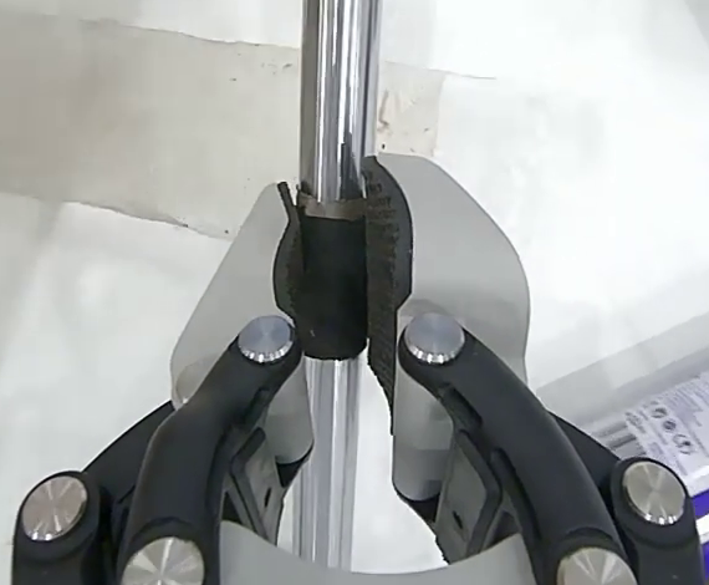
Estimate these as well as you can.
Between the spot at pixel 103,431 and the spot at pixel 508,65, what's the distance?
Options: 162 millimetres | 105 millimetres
162 millimetres
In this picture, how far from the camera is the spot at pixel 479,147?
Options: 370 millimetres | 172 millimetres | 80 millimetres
172 millimetres
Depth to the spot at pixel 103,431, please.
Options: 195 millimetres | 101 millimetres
195 millimetres
